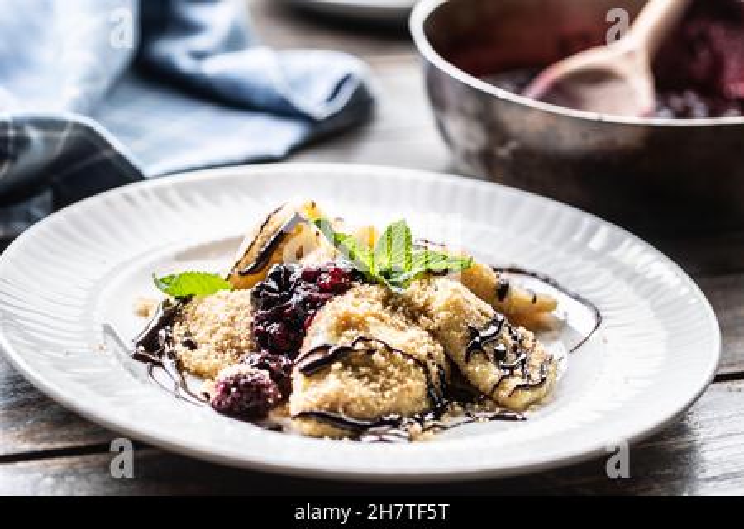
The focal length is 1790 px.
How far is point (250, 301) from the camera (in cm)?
66.7
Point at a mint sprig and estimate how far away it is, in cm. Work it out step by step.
Pixel: (392, 255)
Opposite edges: (313, 222), (467, 268)
Apparent span = sqrt((467 - 313)**2 + (268 - 222)**2) = 161 px
Real span ~ 6.0 cm
Distance from the camera = focal length * real span / apparent span = 1790 * 6.0 / 161 = 66.7 cm
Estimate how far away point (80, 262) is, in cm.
70.7
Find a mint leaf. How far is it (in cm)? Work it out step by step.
Pixel: (430, 265)
Opposite edges: (387, 278), (472, 258)
Apparent span = sqrt((472 - 387)**2 + (278 - 258)**2) = 87 px
Real span ~ 3.2 cm
Distance from the camera = focal length * real span / apparent span = 1790 * 3.2 / 87 = 65.8 cm
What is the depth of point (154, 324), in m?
0.67
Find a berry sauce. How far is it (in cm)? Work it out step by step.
Pixel: (278, 334)
Opposite edges: (233, 415), (328, 263)
Apparent span = sqrt((328 - 233)**2 + (415 - 263)**2) = 179 px
Real span ~ 6.5 cm
Distance from the camera = focal length * real span / apparent span = 1790 * 6.5 / 179 = 65.0 cm
